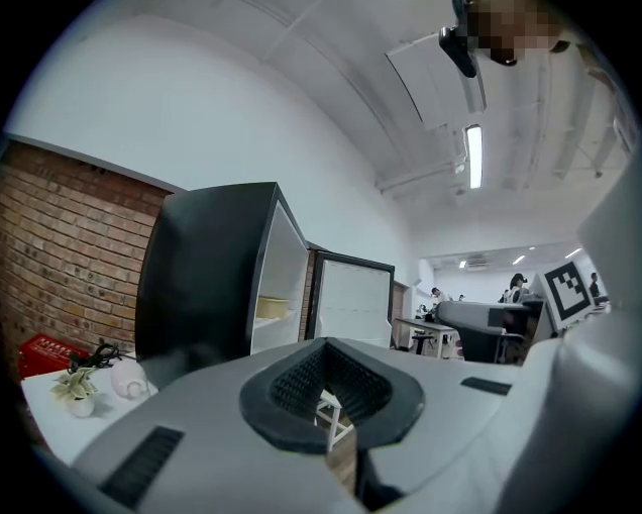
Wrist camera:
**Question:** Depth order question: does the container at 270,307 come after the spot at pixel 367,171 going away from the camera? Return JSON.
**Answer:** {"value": false}

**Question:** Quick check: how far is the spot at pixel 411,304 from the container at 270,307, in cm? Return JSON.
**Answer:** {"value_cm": 329}

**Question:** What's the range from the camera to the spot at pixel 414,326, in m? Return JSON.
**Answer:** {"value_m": 1.98}

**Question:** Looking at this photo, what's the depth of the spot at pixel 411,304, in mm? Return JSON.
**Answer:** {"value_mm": 2807}

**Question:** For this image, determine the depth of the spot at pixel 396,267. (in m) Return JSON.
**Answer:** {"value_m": 2.43}

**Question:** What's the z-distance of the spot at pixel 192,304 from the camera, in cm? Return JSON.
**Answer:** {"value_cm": 21}

